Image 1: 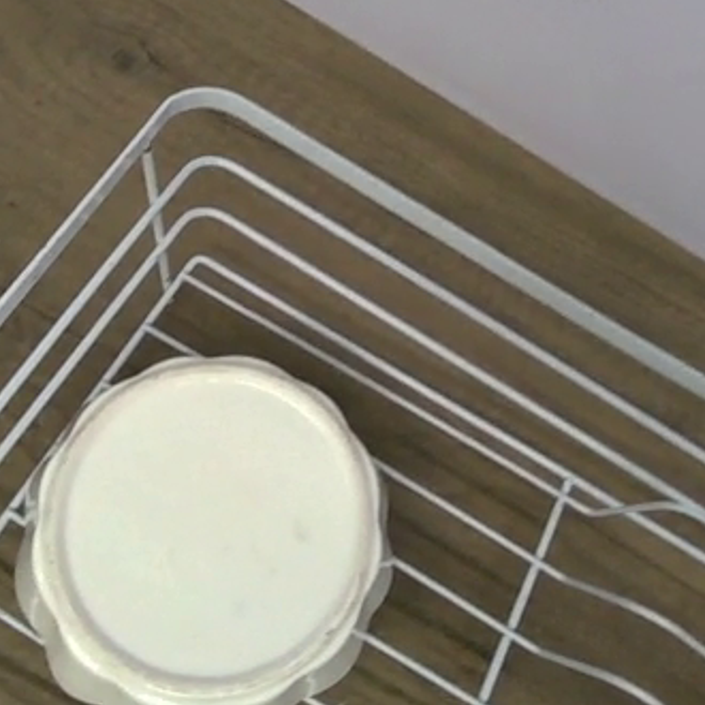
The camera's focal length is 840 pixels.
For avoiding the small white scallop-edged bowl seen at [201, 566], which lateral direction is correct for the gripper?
right
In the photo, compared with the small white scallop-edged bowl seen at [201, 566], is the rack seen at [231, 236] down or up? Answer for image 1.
up
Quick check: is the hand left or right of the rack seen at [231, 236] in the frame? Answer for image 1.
right
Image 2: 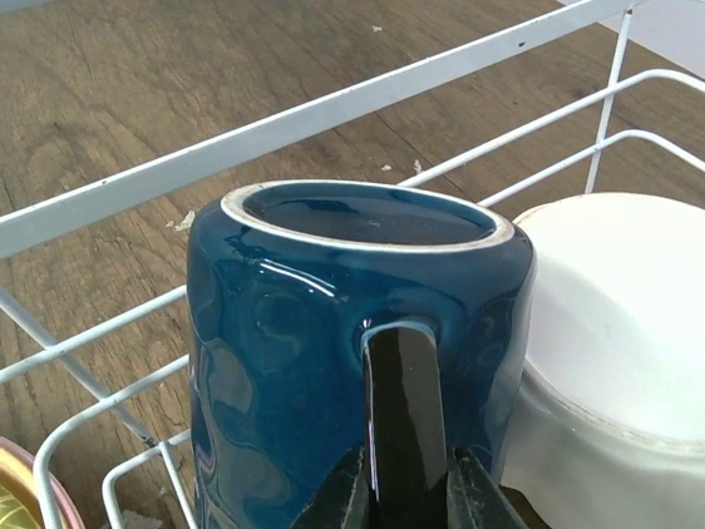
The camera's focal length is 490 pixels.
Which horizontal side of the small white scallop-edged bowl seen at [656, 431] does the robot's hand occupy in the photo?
left
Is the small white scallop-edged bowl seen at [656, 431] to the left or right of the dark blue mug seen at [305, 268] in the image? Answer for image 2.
right
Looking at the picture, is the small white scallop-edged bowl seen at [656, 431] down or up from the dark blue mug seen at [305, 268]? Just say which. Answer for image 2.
down
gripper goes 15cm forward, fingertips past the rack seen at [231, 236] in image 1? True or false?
false
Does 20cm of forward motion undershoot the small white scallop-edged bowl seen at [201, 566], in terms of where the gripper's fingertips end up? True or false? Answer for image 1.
false
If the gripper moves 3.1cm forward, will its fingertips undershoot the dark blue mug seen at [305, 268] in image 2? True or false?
false
